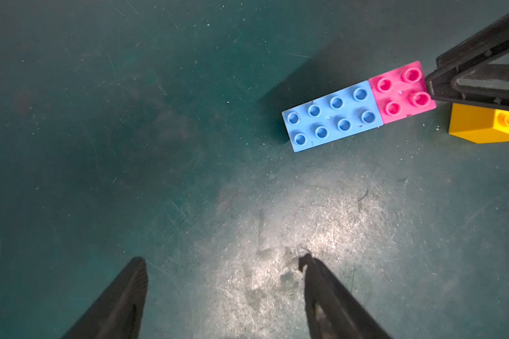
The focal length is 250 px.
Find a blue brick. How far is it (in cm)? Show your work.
Pixel: (339, 115)
Edges: (324, 96), (339, 138)
Span in the image = √((339 - 324)² + (138 - 96)²) = 45 px
Real span ≈ 3.0 cm
Depth = focal length · real span / span in the image = 250 · 3.0 / 45 = 16.7 cm
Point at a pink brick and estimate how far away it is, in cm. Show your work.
Pixel: (403, 99)
Edges: (393, 69), (410, 115)
Span in the image = √((410 - 393)² + (115 - 69)²) = 49 px
Real span ≈ 3.1 cm
Depth = focal length · real span / span in the image = 250 · 3.1 / 49 = 15.8 cm
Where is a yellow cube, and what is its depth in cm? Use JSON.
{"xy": [477, 124], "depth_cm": 21.1}
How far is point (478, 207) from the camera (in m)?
0.23
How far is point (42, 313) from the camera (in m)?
0.19
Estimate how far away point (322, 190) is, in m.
0.22
